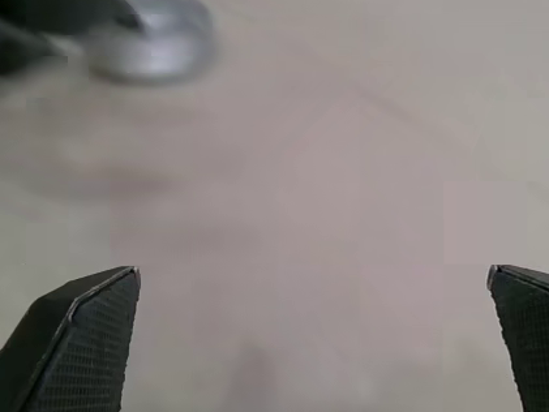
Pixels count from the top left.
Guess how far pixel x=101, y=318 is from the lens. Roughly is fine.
8 centimeters
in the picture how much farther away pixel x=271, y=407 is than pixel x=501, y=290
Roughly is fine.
6 centimeters
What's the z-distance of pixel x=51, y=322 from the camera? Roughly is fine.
7 centimeters
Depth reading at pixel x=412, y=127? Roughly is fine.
30 centimeters
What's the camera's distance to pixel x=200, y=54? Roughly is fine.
38 centimeters
